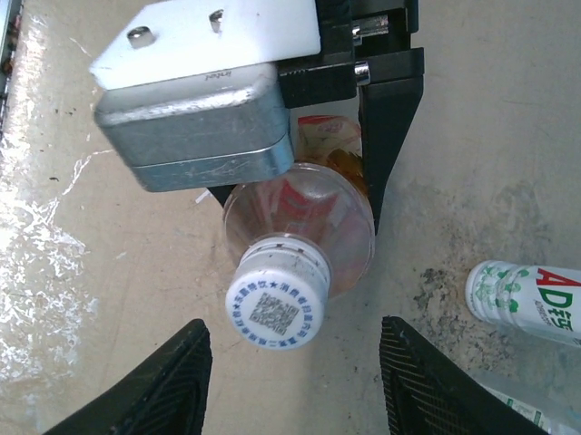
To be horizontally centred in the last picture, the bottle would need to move left.
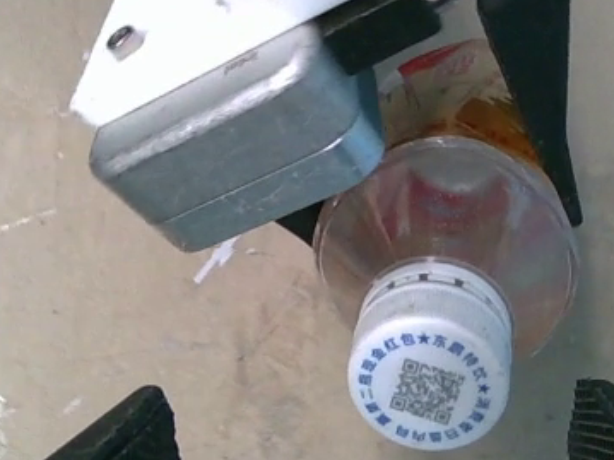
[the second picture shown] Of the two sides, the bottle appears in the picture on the right.
